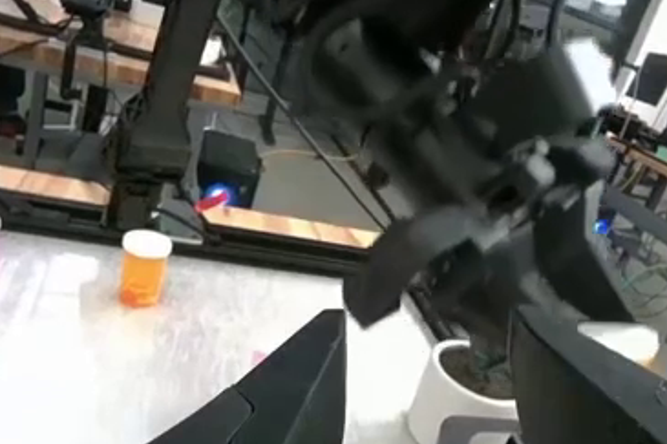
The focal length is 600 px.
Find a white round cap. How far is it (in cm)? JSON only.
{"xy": [145, 242], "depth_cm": 58.8}
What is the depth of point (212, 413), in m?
0.068
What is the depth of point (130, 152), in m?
0.627
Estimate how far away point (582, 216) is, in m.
0.295
